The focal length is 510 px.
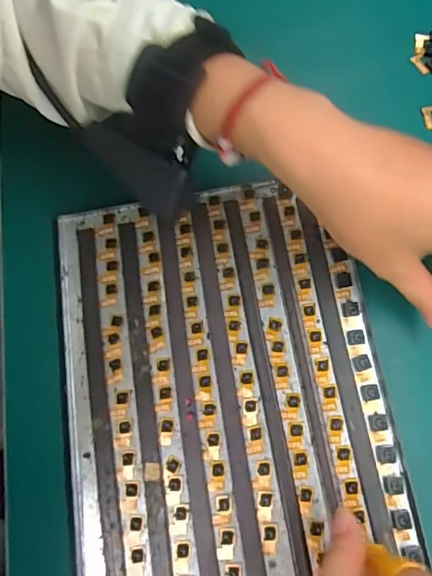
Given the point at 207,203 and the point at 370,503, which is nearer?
the point at 370,503

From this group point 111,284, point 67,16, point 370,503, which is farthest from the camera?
point 111,284

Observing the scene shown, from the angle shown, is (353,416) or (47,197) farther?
(47,197)

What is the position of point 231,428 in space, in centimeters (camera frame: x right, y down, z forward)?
(0.9, 7.7, 30.9)

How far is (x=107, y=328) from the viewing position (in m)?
0.32

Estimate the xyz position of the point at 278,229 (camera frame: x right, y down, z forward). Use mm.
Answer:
(40, -39, 324)

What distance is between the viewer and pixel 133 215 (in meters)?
0.33

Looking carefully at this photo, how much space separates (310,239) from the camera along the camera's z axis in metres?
0.32

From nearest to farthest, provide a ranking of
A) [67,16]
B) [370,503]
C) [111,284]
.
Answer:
[67,16] → [370,503] → [111,284]

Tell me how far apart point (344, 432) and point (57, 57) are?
0.843ft

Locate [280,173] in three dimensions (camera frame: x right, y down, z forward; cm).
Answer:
(3.1, -5.5, 23.5)

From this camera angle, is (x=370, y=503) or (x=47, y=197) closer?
(x=370, y=503)

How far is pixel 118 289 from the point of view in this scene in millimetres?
327

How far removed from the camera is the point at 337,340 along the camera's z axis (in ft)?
1.02

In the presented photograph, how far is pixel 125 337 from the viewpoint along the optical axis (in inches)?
12.68

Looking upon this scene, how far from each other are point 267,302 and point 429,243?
11.4 cm

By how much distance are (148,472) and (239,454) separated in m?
0.05

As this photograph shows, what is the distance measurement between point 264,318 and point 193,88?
0.14 m

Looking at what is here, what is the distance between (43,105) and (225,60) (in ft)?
0.38

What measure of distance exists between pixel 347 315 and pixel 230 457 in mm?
105

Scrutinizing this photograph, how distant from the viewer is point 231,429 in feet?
1.01

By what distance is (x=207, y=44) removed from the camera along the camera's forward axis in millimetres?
238

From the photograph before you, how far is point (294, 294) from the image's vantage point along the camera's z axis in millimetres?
316
